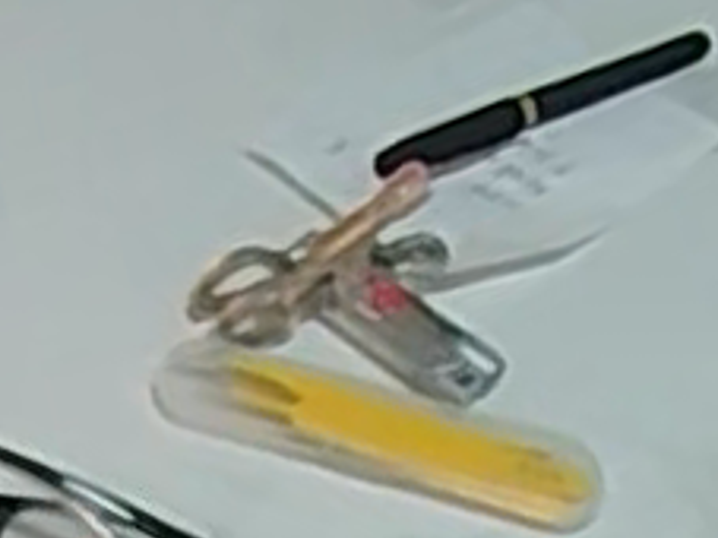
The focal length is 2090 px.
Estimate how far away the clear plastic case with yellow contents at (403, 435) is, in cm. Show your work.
Edge pixels: (159, 369), (599, 500)
True size across the line of sight ~ 13.9 cm
Size in the image = sqrt((599 - 159)**2 + (500 - 369)**2) = 459 px
Depth = focal length * true size / size in the image = 2090 * 13.9 / 459 = 63.3 cm
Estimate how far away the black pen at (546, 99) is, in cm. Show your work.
Edge pixels: (374, 176), (712, 40)
True size across the line of sight ~ 12.8 cm
Size in the image = sqrt((712 - 374)**2 + (176 - 40)**2) = 364 px
Depth = focal length * true size / size in the image = 2090 * 12.8 / 364 = 73.5 cm
